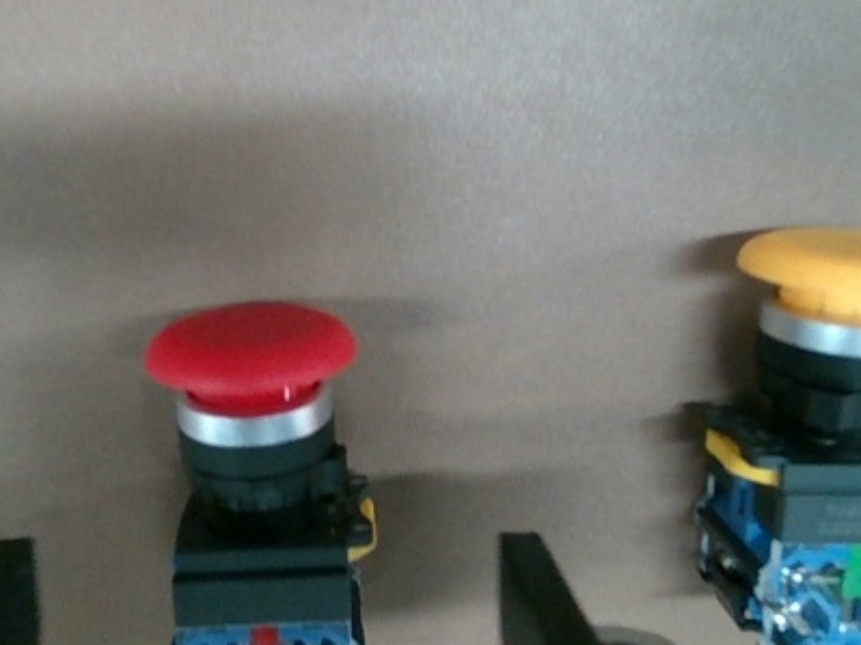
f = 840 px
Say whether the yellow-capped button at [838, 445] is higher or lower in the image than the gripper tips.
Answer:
Higher.
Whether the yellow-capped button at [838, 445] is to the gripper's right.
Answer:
Yes.
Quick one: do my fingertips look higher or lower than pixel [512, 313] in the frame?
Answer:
Lower.
